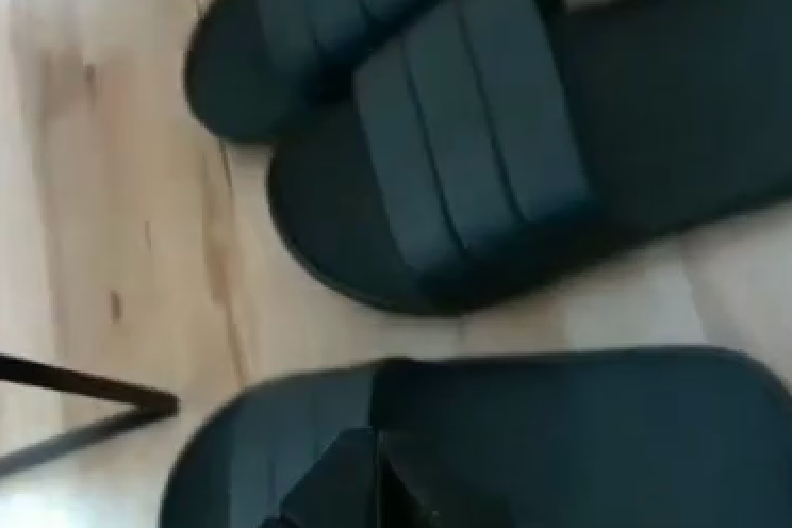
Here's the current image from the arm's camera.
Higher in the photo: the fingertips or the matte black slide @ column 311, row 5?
The matte black slide @ column 311, row 5.
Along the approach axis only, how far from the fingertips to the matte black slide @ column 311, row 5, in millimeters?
Approx. 239 mm.
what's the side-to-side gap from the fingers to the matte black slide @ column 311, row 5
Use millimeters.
Left 11 mm.
